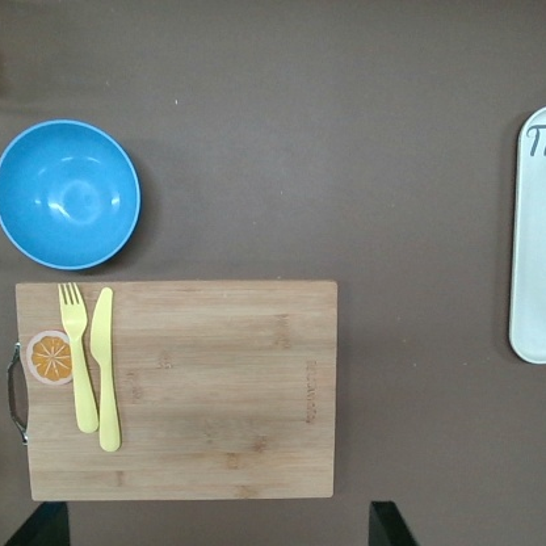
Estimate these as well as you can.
forward distance from the gripper tips along the approach axis to the orange @ x=47, y=351	0.36 metres
forward distance from the gripper tips along the approach axis to the cutting board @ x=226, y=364	0.37 metres
forward distance from the gripper tips along the approach axis to the pale yellow utensil @ x=74, y=315	0.36 metres
the orange @ x=47, y=351 horizontal offset from tool tip	0.20 metres to the left
